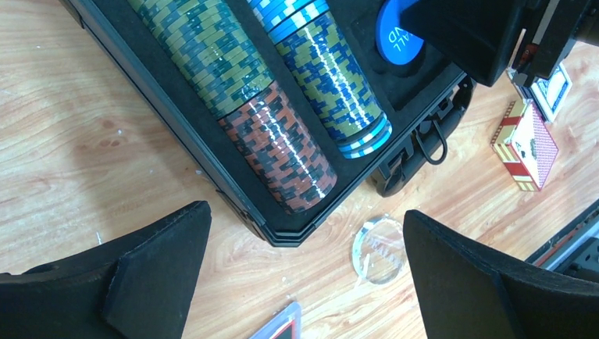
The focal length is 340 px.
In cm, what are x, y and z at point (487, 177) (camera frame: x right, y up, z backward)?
(21.0, -0.9, -36.9)

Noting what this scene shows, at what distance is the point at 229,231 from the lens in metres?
0.23

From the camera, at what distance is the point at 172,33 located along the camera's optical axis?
15.3 cm

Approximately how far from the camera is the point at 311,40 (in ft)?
0.59

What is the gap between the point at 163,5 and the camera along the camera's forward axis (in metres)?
0.15

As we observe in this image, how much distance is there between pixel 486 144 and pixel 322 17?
27.2 centimetres

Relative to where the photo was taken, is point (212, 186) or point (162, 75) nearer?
point (162, 75)

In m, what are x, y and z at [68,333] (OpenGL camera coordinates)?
(-0.044, -0.031, -0.064)

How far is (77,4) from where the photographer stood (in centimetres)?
15.1

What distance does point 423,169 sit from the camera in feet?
1.05

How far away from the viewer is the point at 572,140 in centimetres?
45.8

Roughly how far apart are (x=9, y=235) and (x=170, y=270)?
13.0 centimetres

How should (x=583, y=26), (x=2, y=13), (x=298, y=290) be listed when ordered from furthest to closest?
1. (x=298, y=290)
2. (x=2, y=13)
3. (x=583, y=26)

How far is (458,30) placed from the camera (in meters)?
0.20

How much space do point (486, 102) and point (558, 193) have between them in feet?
0.67

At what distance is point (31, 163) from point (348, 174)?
17.7 centimetres

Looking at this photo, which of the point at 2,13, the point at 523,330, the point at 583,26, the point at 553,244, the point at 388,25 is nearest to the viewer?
the point at 523,330

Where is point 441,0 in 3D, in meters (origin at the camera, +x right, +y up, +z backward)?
(0.085, 0.101, -0.198)

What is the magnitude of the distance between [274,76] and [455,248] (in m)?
0.12

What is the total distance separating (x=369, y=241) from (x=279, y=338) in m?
0.10

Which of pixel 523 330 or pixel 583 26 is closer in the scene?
pixel 523 330

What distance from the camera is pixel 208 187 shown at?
0.735 ft
